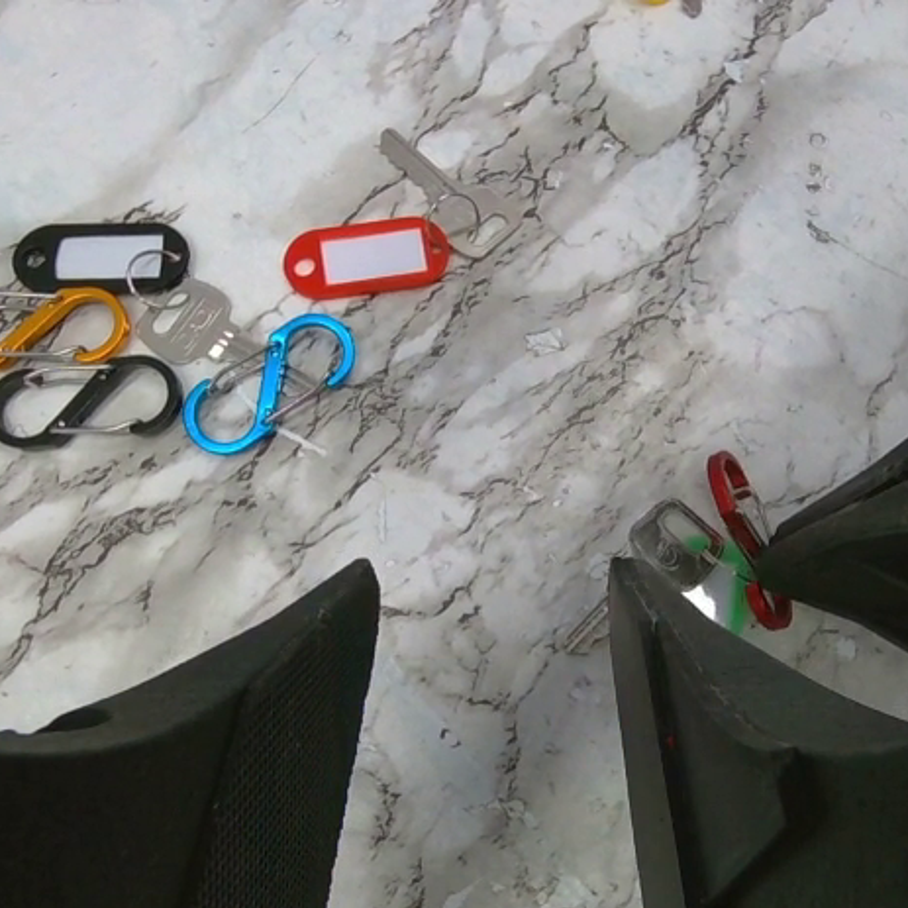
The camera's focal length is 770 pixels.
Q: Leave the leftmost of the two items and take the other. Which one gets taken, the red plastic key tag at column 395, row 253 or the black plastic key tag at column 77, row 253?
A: The red plastic key tag.
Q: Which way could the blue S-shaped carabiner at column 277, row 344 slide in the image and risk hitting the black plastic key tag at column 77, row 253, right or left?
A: Left.
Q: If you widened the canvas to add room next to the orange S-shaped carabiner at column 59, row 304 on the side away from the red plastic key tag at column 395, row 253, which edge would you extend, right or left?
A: Left.
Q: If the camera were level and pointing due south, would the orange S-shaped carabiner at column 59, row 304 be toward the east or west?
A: East.
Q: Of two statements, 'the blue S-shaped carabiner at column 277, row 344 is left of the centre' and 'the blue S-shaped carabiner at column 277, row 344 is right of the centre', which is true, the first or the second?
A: The first.
